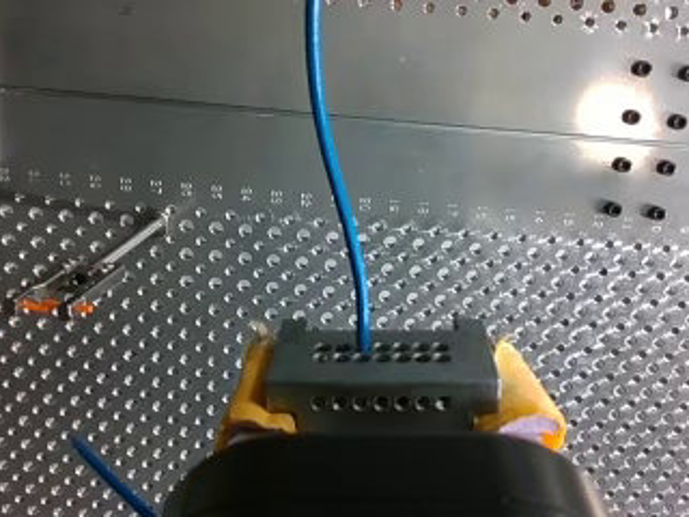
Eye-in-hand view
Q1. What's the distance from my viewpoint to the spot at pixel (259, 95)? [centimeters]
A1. 42.2 cm

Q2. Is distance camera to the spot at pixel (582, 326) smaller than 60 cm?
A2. Yes

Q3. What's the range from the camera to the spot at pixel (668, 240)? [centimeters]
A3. 43.9 cm

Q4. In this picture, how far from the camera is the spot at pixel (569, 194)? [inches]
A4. 17.1 in

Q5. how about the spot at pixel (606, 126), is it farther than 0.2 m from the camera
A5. Yes

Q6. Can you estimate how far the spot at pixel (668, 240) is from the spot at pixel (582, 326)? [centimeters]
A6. 8.3 cm

